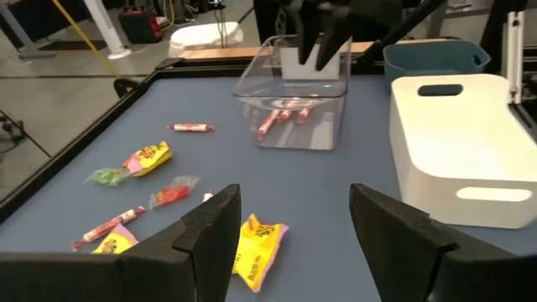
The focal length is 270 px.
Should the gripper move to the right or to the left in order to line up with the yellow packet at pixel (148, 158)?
left
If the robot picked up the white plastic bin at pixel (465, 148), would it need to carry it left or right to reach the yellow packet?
left
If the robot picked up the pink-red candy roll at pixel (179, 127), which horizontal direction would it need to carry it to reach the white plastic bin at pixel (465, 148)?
right
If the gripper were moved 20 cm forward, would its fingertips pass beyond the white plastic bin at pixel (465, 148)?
no
